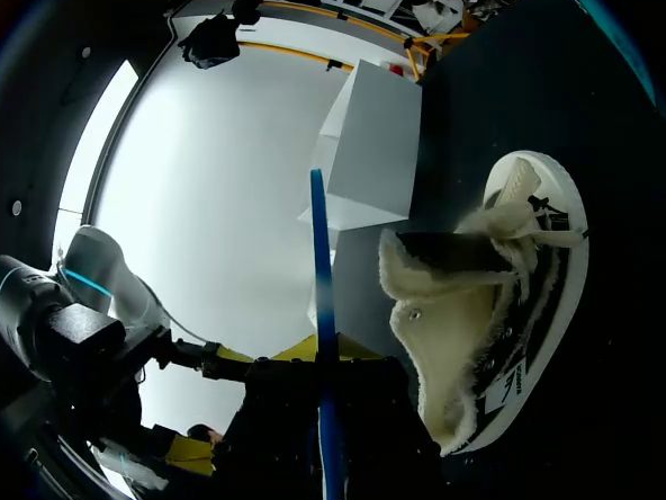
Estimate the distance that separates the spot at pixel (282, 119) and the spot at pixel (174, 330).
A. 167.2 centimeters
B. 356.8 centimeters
A
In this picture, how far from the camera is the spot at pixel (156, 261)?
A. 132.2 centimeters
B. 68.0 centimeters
A
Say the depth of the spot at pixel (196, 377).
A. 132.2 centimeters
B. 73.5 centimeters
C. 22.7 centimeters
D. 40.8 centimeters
A
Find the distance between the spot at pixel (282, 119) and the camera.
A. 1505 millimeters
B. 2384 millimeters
A
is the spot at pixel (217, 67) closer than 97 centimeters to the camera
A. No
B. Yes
A
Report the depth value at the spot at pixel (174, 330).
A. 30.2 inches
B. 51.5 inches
B
